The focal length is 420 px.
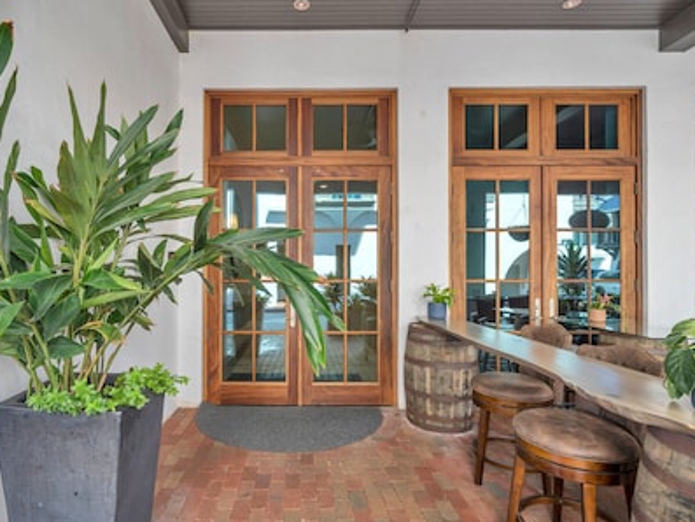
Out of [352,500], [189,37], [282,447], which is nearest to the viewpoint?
[352,500]

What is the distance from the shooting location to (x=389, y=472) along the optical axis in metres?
2.65

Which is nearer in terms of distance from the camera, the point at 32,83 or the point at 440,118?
the point at 32,83

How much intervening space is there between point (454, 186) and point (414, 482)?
2.58 m

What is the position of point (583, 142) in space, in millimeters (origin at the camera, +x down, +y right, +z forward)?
(-1107, 2182, 4126)

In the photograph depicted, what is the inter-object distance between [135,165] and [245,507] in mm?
1845

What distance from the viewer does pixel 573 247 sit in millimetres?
4113

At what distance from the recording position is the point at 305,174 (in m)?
3.89

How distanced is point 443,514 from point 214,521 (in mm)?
1192

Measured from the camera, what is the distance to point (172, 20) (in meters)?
3.38

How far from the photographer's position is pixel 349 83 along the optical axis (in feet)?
12.7

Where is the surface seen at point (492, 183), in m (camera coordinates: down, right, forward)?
(-0.73, 1.34, 4.07)

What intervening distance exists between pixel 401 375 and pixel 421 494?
1.45m

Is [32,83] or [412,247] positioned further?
[412,247]

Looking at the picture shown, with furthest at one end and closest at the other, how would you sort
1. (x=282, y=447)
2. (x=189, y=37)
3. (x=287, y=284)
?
(x=189, y=37) → (x=282, y=447) → (x=287, y=284)

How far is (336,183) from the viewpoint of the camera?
393 cm

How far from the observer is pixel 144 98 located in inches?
118

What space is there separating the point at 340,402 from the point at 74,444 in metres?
2.76

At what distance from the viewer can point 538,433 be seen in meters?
1.83

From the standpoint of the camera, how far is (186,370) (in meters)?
3.73

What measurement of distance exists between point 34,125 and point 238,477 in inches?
86.3

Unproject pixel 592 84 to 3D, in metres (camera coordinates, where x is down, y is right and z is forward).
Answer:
(-1.61, 2.21, 4.04)

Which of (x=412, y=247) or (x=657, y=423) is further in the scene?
(x=412, y=247)
